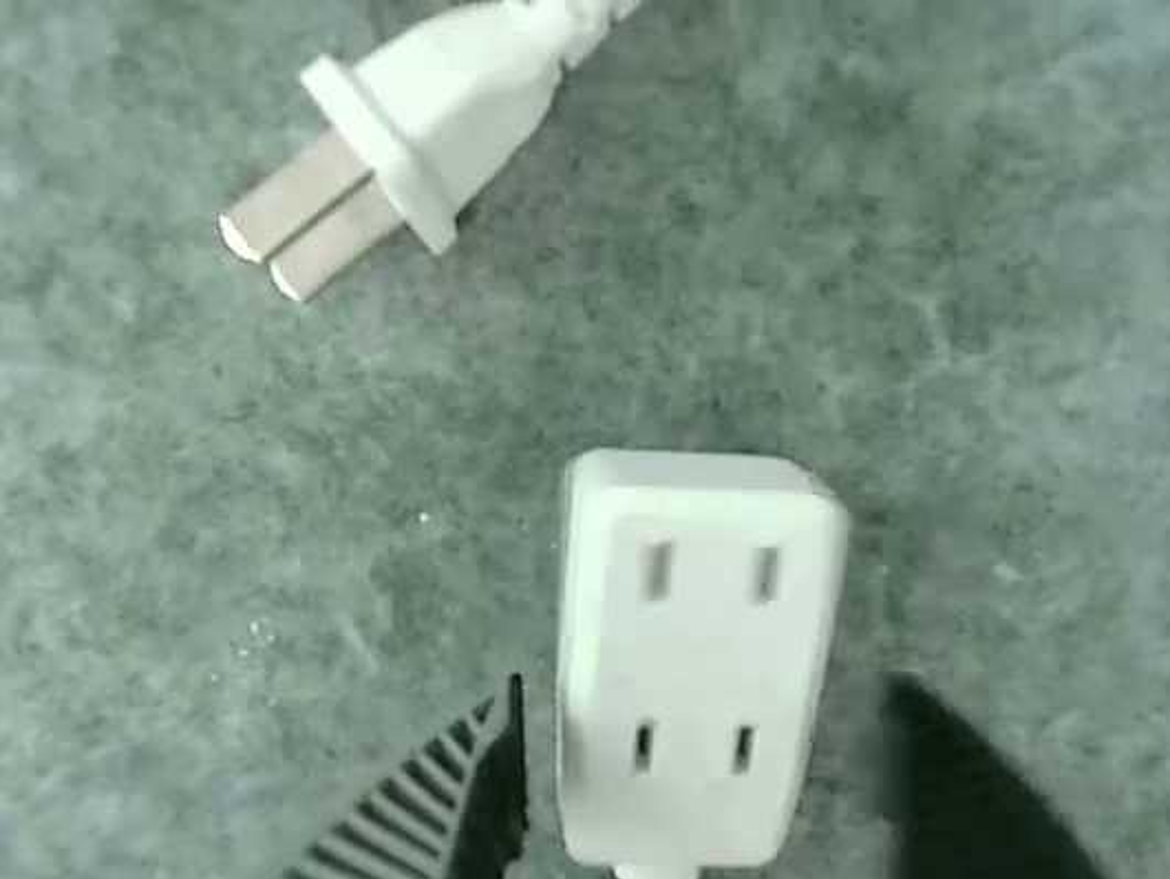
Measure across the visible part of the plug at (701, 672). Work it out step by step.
True span ≈ 3.0 cm
Edges: (558, 667), (823, 678)
Apparent span = √((823 - 558)² + (678 - 667)²) = 265 px
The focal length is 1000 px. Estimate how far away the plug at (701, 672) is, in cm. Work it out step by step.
Depth = focal length × true span / apparent span = 1000 × 3.0 / 265 = 11.3 cm
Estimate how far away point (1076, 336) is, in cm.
11.8
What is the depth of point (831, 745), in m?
0.132
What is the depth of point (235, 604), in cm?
12.3
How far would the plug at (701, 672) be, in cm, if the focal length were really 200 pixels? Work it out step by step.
Depth = focal length × true span / apparent span = 200 × 3.0 / 265 = 2.3 cm
